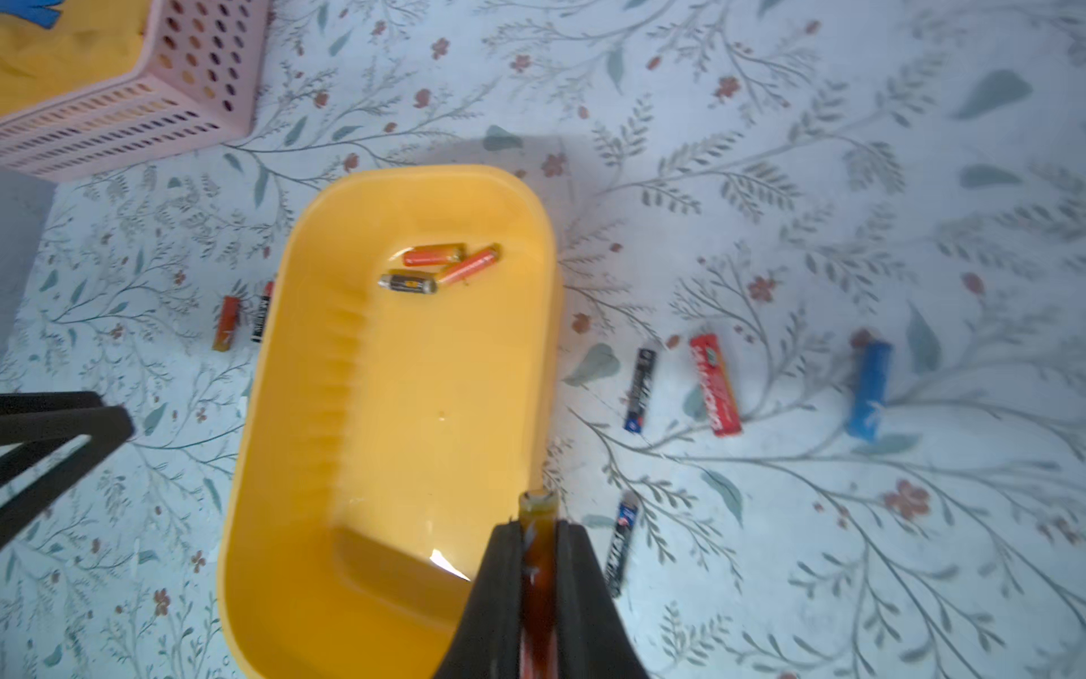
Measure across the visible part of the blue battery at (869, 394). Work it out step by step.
Real size ~ 4.3 cm
Opposite edges: (860, 438), (882, 341)
Size in the image = sqrt((882 - 860)**2 + (438 - 341)**2) = 99 px
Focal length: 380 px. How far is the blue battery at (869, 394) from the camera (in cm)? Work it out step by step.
Distance = focal length * real size / size in the image = 380 * 4.3 / 99 = 16.5 cm
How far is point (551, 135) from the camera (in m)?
0.255
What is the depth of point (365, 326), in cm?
26.7
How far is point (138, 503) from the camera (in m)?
0.322
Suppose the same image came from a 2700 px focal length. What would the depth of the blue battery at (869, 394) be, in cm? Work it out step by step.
Distance = focal length * real size / size in the image = 2700 * 4.3 / 99 = 117.3 cm
